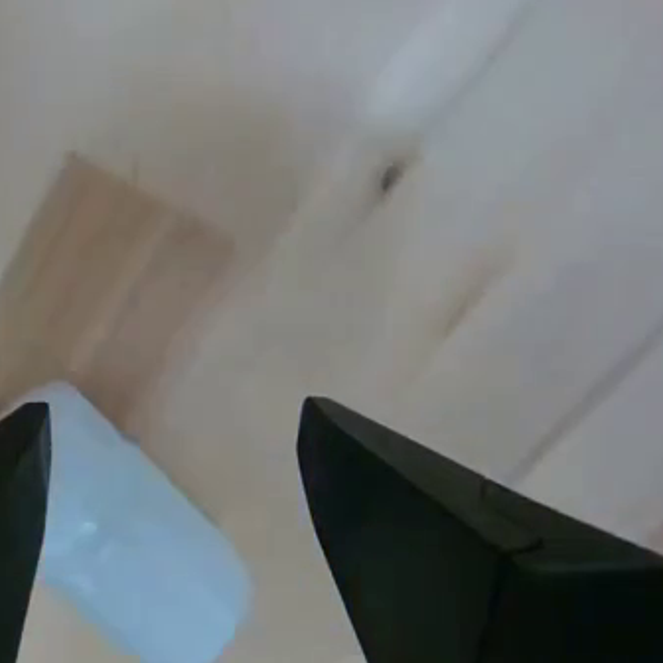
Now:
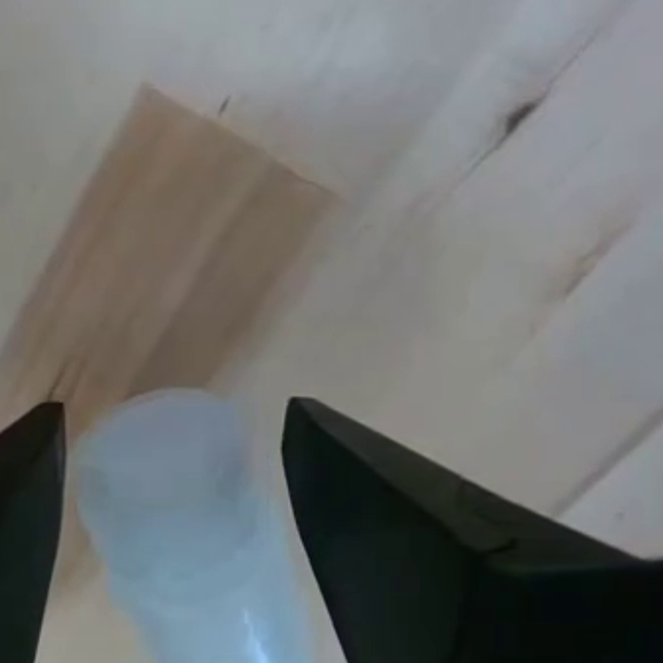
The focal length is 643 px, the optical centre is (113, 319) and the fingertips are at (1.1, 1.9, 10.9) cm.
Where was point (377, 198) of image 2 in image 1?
[276, 244]
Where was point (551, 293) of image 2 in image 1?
[441, 321]
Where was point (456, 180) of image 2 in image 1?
[345, 230]
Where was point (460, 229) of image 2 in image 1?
[352, 271]
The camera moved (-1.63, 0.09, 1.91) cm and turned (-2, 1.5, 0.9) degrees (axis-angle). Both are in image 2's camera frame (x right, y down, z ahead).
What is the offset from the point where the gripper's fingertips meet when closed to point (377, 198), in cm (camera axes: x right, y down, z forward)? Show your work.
Same point in image 1: (276, 244)
Lens distortion: small
Corrected for the turn = (276, 244) rotated by (2, -1.5, -0.9) degrees = (258, 219)
Parallax in x = 258 - 377 = -119 px
Pixels from centre = 258 - 113 = 145 px
Depth = (focal length × move right - pixels from centre × move ahead) / parallax = (643 × (-1.63) - 145 × 1.91) / (-119) = (-1048.09 - 276.95) / (-119) = -1325.04 / (-119) = 11.1 cm
Right of the camera = (x - centre x) × depth / focal length = (377 - 113) × 11.1 / 643 = 4.6 cm
Down from the camera = (y - centre y) × depth / focal length = (198 - 319) × 11.1 / 643 = -2.1 cm
Offset = (right, down, depth) - fingertips = (4.6, -2.1, 11.1) - (1.1, 1.9, 10.9) = (3.5, -4.0, 0.2) cm
Is that point where the fingertips would close? no
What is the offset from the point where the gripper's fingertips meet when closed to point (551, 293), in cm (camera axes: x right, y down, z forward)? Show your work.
Same point in image 1: (441, 321)
Lens distortion: small
Corrected for the turn = (441, 321) rotated by (2, -1.5, -0.9) degrees = (420, 294)
Parallax in x = 420 - 551 = -131 px
Pixels from centre = 420 - 113 = 307 px
Depth = (focal length × move right - pixels from centre × move ahead) / parallax = (643 × (-1.63) - 307 × 1.91) / (-131) = (-1048.09 - 586.37) / (-131) = -1634.46 / (-131) = 12.5 cm
Right of the camera = (x - centre x) × depth / focal length = (551 - 113) × 12.5 / 643 = 8.5 cm
Down from the camera = (y - centre y) × depth / focal length = (293 - 319) × 12.5 / 643 = -0.5 cm
Offset = (right, down, depth) - fingertips = (8.5, -0.5, 12.5) - (1.1, 1.9, 10.9) = (7.4, -2.4, 1.6) cm
Is that point where the fingertips would close? no
